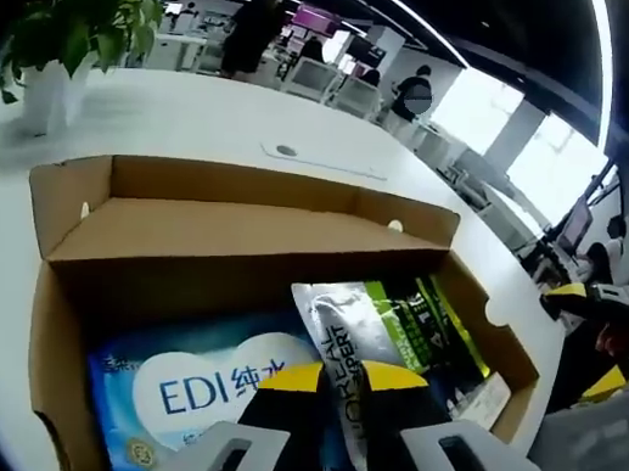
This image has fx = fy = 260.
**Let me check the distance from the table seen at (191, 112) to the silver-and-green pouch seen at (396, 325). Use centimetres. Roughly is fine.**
Approx. 52 centimetres.

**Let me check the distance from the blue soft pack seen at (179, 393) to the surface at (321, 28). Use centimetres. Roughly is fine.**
Approx. 360 centimetres.

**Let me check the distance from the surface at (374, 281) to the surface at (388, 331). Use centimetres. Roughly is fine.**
Approx. 4 centimetres.

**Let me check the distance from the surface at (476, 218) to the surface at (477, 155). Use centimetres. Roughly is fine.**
Approx. 410 centimetres.

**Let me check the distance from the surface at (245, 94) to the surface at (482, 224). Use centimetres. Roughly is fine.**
Approx. 85 centimetres.

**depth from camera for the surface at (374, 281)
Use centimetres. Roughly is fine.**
Approx. 18 centimetres.

